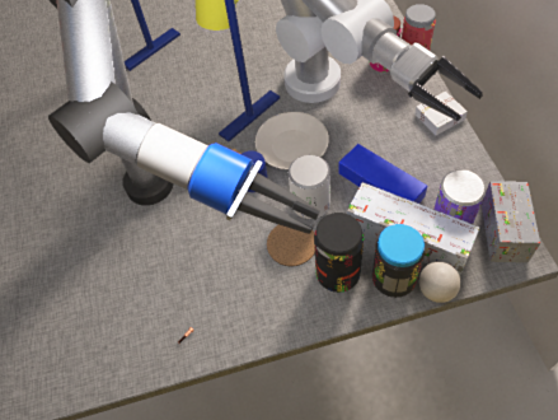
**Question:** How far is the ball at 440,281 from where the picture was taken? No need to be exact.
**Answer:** 90 centimetres

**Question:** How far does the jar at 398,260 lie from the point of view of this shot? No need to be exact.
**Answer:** 86 centimetres

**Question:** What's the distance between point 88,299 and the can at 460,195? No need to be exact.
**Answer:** 67 centimetres

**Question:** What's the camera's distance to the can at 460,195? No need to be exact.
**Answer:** 93 centimetres

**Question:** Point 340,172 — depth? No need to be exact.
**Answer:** 110 centimetres

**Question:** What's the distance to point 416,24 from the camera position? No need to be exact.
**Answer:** 111 centimetres

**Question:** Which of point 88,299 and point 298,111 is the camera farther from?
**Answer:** point 298,111

